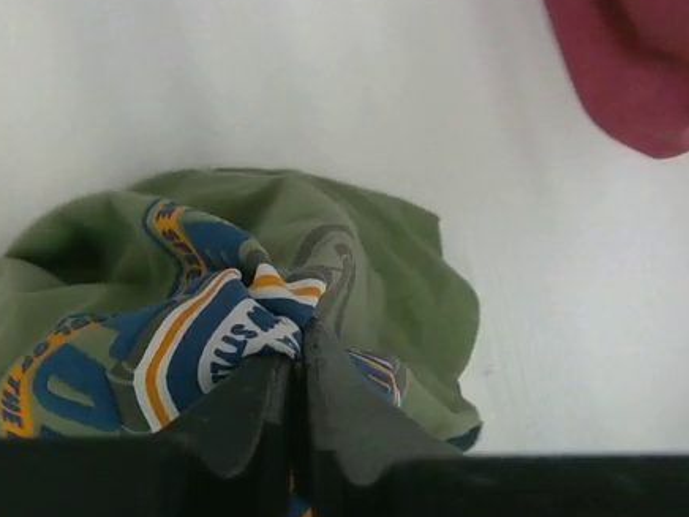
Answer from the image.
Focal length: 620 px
Input: Of the point at (607, 299) and the point at (5, 51), which sits deeper in the scene? Answer in JSON.
Output: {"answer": "point at (607, 299)"}
Input: Of the point at (359, 454) and the point at (299, 369), which sits deeper in the scene? Answer in JSON.
Output: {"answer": "point at (299, 369)"}
Input: Of the point at (673, 424) and the point at (26, 154), which sits deeper in the scene? Answer in JSON.
Output: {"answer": "point at (673, 424)"}
Input: Is the camera more than 600 mm away from the point at (152, 27)? Answer in JSON.
Output: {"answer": false}
